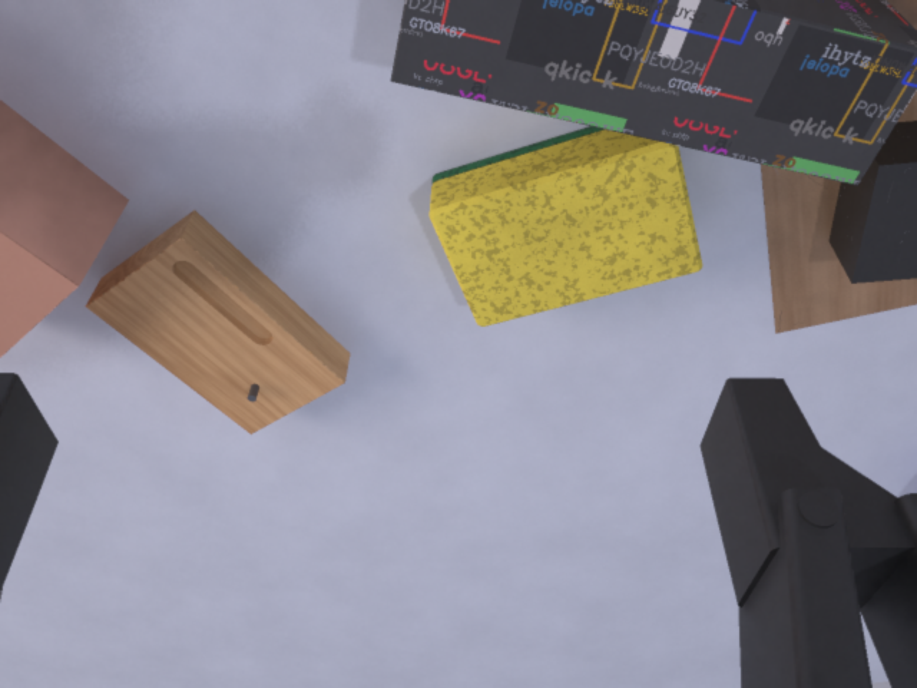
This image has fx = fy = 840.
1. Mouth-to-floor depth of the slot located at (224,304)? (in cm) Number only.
0.5
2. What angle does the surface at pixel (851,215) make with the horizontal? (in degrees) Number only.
90
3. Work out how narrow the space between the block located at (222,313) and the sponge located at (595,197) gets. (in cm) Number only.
8.4
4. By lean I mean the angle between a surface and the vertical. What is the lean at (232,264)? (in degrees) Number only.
0
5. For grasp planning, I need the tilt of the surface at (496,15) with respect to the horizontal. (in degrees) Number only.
0
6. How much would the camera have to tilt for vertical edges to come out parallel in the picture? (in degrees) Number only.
48
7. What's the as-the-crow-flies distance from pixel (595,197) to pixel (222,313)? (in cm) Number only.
18.9
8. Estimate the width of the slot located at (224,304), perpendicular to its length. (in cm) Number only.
1.1
